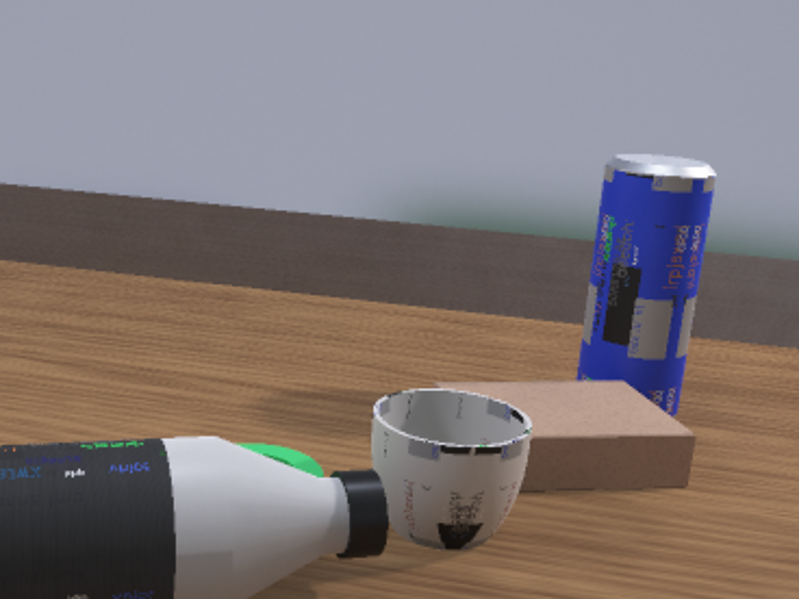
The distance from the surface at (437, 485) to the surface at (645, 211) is 205mm.
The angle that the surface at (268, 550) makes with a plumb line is 3 deg.
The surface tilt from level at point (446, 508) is 77 deg.
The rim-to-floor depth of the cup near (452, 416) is 42mm.
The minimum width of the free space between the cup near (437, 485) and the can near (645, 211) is 130mm.
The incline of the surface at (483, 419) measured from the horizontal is 88 deg.
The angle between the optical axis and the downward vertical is 75 deg.
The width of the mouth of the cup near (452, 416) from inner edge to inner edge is 58mm.
